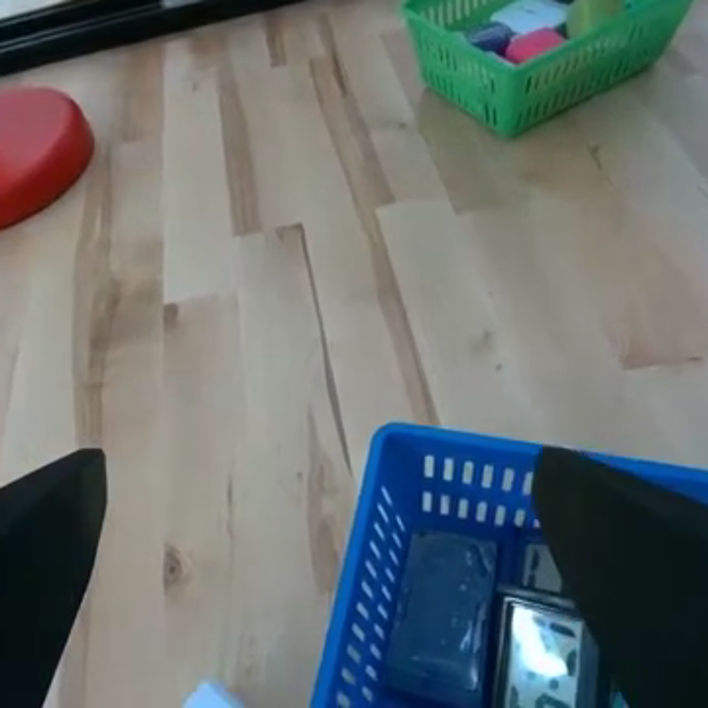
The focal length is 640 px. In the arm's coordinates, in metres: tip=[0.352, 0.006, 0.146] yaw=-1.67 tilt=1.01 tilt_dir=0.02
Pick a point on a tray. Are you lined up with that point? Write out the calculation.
Tray: pixel (396, 559)
Where the gripper would land if lowered vertically: (373, 649)
Offset right in the image ≈ 0.012 m
Offset up in the image ≈ 0.035 m
Image right, in the arm's axes = (cos(yaw), sin(yaw)) = (cos(-1.67), sin(-1.67)) = (-0.099, -0.995)
Image up, in the arm's axes = (-sin(yaw), cos(yaw)) = (0.995, -0.099)
Move = offset right × image right + offset up × image up = 0.012 × (-0.099, -0.995) + 0.035 × (0.995, -0.099) = (0.034, -0.015) m
Goal = tip + move = (0.352, 0.006) + (0.034, -0.015) = (0.386, -0.009) m
Distance to move = √(0.034² + (-0.015)²) = 0.037 m
Lined up (within 0.02 m)? 0.037 ≥ 0.02, so no
